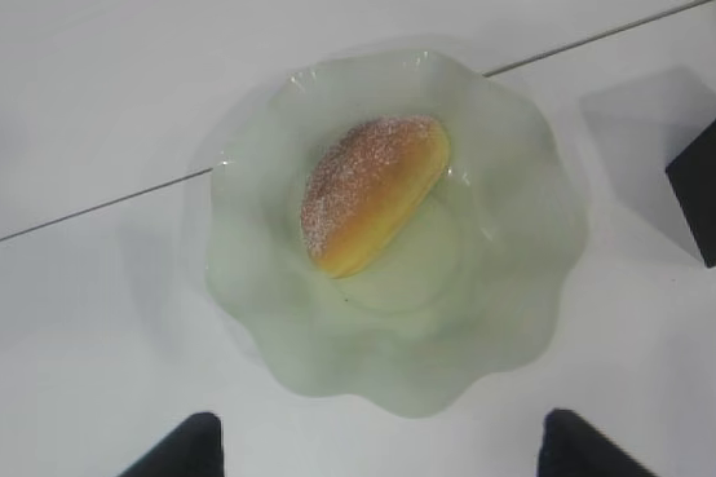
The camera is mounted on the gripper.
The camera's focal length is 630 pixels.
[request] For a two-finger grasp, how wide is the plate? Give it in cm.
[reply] Roughly 21.4 centimeters.
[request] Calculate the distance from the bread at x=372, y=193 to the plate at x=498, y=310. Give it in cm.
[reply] About 10.6 centimeters.
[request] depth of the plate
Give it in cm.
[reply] It's roughly 38.7 centimeters from the lens.
